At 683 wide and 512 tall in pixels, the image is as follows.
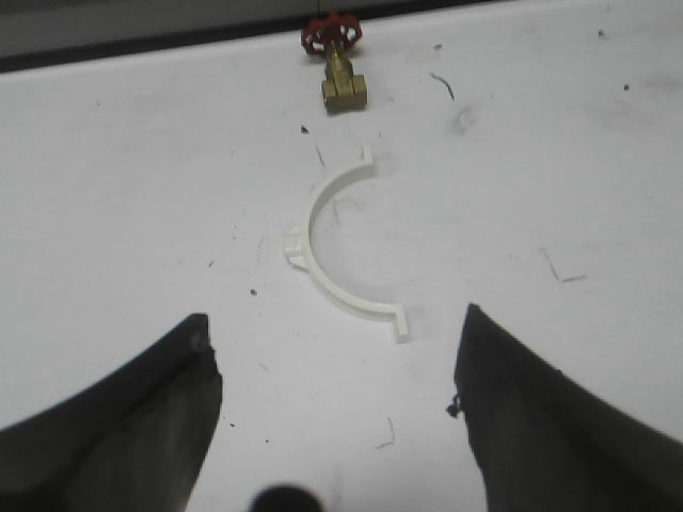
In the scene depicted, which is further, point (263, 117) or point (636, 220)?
point (263, 117)

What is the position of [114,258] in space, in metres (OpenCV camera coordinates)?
(-0.160, 0.018, 0.370)

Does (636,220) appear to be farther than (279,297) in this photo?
Yes

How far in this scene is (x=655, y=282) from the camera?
36.0 cm

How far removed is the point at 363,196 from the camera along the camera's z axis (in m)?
0.39

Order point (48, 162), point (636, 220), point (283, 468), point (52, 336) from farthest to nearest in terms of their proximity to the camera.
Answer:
point (48, 162), point (636, 220), point (52, 336), point (283, 468)

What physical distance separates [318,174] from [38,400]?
0.24m

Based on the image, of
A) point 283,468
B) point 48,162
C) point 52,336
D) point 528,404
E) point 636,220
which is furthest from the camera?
point 48,162

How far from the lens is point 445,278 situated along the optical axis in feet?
1.19

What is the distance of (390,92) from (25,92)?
304mm

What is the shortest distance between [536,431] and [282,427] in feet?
0.85

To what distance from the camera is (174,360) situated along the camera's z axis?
0.315 ft

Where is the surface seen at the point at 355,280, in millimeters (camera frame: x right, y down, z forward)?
(9, 33, 362)

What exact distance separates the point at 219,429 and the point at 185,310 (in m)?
0.08

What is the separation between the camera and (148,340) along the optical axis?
1.125 feet

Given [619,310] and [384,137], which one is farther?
[384,137]

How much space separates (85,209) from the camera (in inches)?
15.25

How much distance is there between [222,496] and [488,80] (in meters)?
0.37

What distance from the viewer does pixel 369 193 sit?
0.40 m

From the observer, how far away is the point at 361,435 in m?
0.32

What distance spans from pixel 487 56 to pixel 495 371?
1.344ft

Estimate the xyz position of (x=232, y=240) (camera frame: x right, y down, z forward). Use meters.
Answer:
(-0.079, 0.006, 0.377)

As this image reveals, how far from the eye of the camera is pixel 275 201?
391 mm
